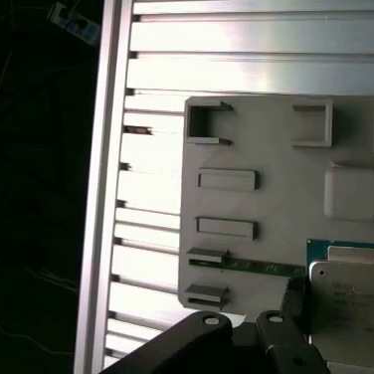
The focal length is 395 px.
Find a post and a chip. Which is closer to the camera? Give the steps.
Post: pixel (350, 193), depth ≈ 20.6 cm
Chip: pixel (372, 305), depth ≈ 15.3 cm
Depths: 15.3 < 20.6
Closer: chip
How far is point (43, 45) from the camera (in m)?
1.41
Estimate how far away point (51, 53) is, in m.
1.40
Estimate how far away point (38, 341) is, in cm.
137.6
